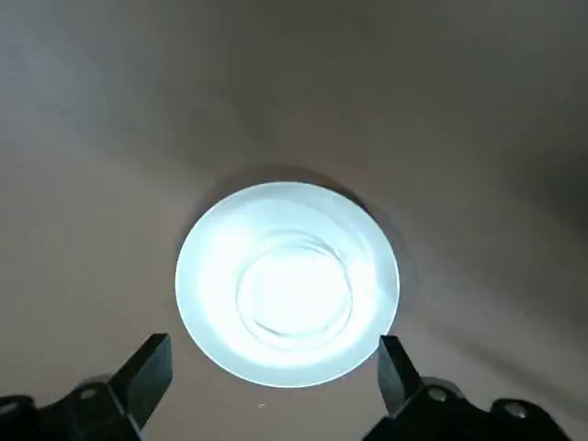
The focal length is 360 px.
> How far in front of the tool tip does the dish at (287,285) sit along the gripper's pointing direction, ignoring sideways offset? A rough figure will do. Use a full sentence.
Only counting the approach direction, the dish at (287,285) is forward of the fingertip plane by 14 centimetres.
